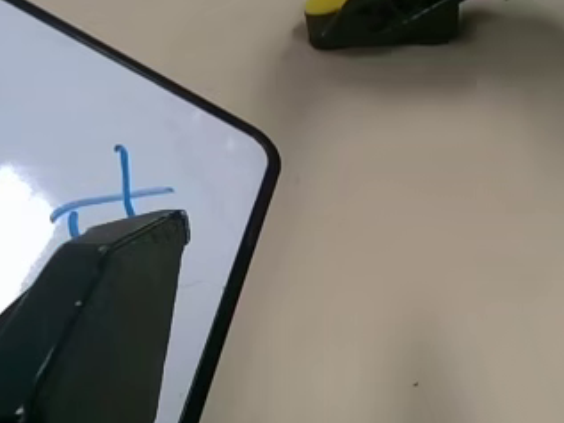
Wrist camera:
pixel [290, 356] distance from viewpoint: 0.20 m
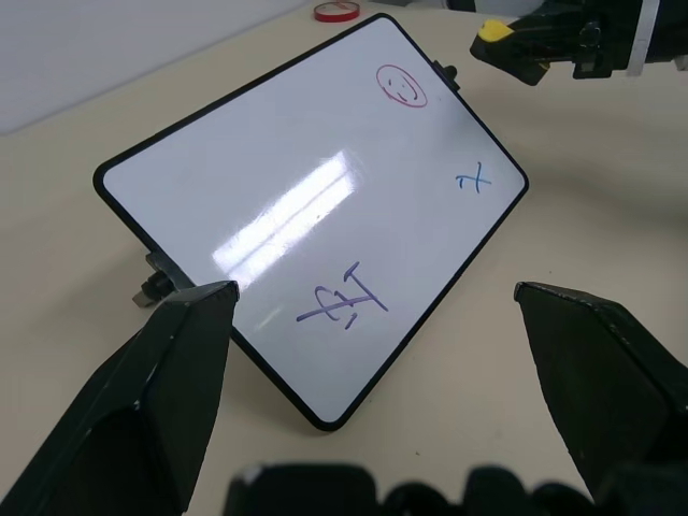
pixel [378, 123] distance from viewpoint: 0.34 m
